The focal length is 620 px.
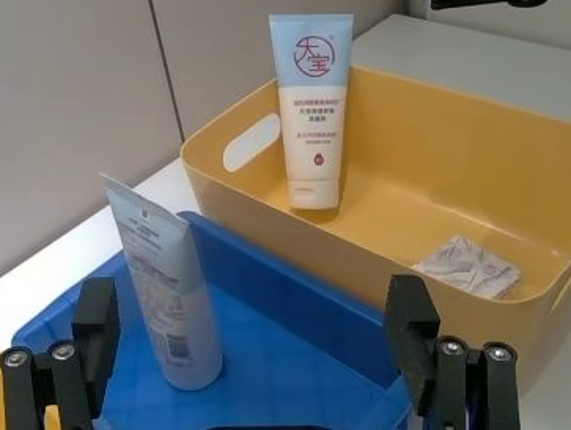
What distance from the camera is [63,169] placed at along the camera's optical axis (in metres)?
0.576

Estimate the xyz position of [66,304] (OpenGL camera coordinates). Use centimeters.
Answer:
(-16.3, -6.7, -44.6)

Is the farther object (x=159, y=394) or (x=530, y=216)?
(x=530, y=216)

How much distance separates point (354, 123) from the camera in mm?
630

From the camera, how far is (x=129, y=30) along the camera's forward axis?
0.571 metres

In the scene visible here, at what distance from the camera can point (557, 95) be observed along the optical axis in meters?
0.785

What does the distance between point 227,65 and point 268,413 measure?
421 millimetres

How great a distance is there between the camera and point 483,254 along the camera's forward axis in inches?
21.16

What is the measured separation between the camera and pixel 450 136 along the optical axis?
1.874 feet

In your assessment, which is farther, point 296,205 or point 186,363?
point 296,205

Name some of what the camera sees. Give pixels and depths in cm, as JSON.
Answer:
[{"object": "red logo", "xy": [315, 57], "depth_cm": 50.8}, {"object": "pale-blue tube", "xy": [161, 300], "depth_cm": 39.4}, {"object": "flat white printed pouch", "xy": [466, 266], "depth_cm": 52.3}]

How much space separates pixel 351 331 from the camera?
44.7 centimetres

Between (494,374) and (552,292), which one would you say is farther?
(552,292)

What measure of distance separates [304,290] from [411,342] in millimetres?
296

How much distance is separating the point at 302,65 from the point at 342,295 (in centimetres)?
19.3

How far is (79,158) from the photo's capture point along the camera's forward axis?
1.927 feet

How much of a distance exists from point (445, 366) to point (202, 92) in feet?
1.946

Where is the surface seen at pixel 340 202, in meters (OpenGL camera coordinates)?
(0.054, 0.012, -0.632)
